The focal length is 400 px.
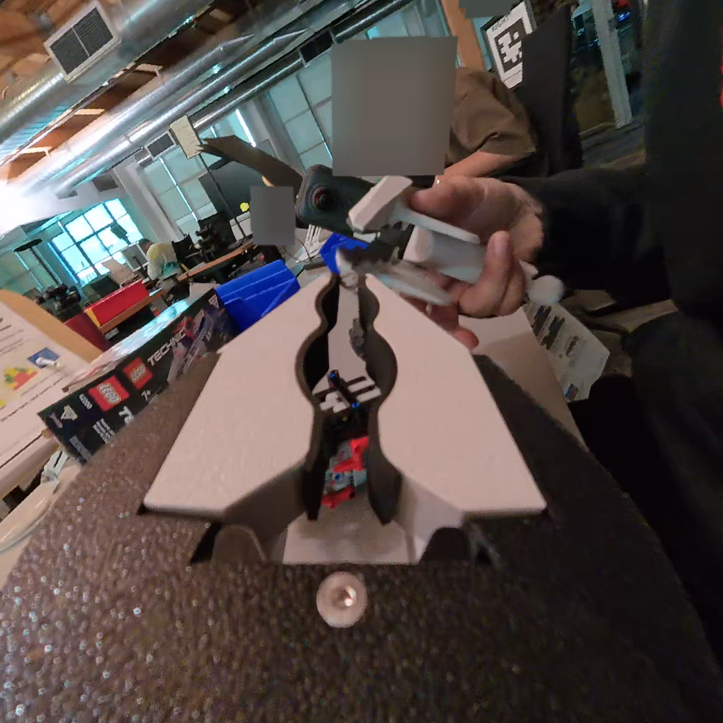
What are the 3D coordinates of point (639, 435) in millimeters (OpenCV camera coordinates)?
(183, 45, 282)

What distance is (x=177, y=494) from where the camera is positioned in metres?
0.067

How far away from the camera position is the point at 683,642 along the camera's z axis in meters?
0.055

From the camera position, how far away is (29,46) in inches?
134.19

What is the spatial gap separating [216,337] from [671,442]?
573 millimetres

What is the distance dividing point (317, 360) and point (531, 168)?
127.6 cm

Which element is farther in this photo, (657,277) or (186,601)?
(657,277)

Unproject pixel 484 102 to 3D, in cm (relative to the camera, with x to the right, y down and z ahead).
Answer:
(33.4, -71.2, 104.3)

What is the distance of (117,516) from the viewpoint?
6.4cm

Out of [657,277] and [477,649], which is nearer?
[477,649]

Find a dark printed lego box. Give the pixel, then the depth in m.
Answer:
[134,387], 0.470 m

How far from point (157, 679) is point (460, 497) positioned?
0.151 ft

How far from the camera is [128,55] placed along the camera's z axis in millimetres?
3291

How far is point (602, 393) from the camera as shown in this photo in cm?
34.3

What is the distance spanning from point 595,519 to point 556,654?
0.024 meters

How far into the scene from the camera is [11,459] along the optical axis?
0.432 metres

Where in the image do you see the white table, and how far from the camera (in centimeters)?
(505,340), 42.0 centimeters

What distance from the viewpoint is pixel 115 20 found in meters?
3.003
